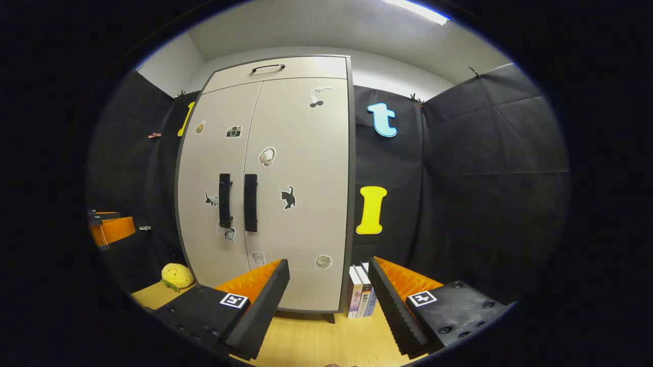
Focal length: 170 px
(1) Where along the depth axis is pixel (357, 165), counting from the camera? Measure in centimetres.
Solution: 89.6
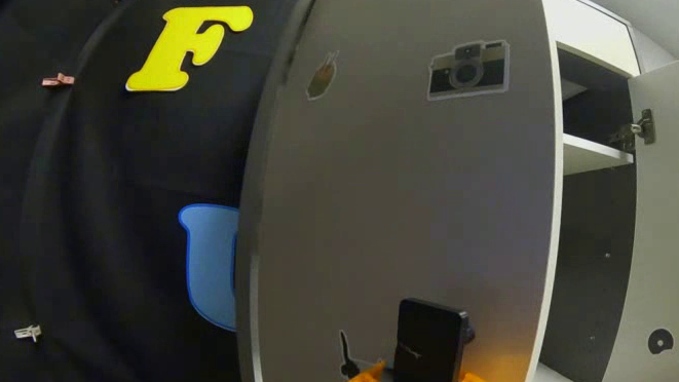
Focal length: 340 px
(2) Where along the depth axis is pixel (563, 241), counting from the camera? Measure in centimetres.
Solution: 51.0
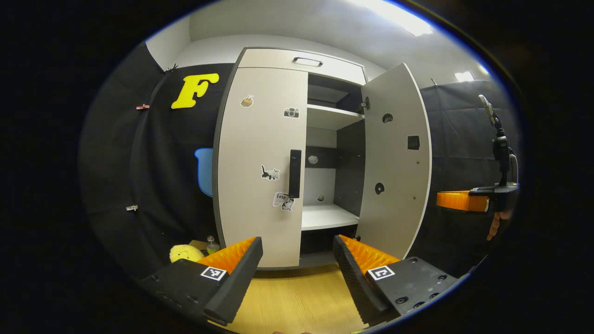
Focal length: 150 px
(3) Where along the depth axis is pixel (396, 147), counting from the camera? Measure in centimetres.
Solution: 34.3
